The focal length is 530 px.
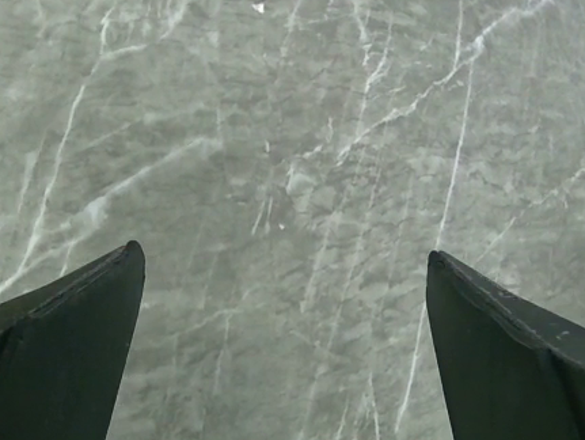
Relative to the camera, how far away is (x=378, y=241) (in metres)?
0.41

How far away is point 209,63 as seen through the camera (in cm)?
35.3

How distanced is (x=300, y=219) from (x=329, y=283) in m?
0.05

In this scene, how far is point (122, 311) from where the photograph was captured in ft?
0.45

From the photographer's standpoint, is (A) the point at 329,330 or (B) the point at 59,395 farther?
(A) the point at 329,330

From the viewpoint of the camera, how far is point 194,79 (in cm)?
34.6

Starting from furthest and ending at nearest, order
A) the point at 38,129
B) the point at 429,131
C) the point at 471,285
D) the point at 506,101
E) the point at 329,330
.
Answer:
the point at 506,101, the point at 429,131, the point at 329,330, the point at 38,129, the point at 471,285

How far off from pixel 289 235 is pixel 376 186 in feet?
0.29

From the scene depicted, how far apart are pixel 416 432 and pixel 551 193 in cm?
27.5

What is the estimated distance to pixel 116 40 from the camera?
0.32m

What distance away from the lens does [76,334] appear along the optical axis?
0.358 ft

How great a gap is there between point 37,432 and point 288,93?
0.32 m

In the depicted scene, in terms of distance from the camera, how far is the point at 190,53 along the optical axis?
347mm

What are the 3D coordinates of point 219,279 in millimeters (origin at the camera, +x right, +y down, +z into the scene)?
(-46, 37, 339)

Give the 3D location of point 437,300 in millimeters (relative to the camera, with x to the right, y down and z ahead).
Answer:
(38, 21, 138)

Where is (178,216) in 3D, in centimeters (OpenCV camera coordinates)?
(-7.0, -0.2, 33.0)

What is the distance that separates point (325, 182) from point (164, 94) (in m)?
0.13

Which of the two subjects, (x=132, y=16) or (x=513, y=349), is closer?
(x=513, y=349)

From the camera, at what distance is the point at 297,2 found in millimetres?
394

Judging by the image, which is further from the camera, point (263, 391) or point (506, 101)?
point (506, 101)

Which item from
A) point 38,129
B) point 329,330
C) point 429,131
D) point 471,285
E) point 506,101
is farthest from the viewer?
point 506,101

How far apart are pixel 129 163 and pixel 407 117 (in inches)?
9.12

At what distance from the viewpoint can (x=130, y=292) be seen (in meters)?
0.14
